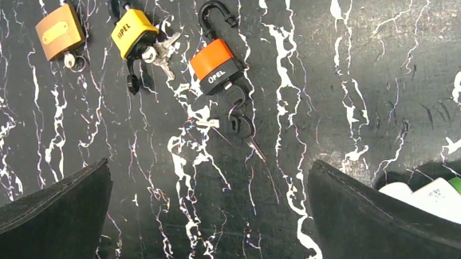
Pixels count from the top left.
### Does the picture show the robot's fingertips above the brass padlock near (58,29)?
no

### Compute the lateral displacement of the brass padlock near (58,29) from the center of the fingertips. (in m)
left: 0.184 meters

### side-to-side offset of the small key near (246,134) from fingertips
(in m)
right: 0.045 meters

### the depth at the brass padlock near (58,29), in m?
0.436 meters

